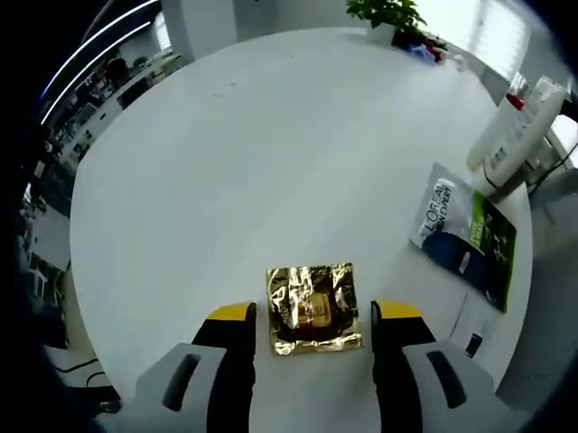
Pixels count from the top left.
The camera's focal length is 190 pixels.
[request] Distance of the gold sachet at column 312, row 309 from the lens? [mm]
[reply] 124
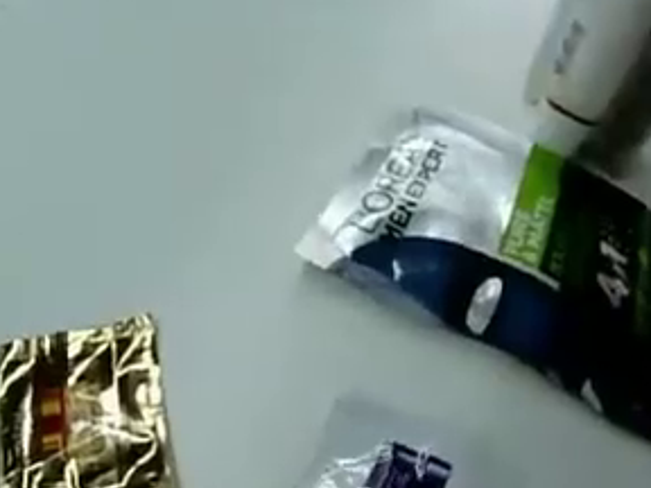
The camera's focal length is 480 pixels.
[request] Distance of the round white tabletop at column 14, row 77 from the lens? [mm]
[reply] 237
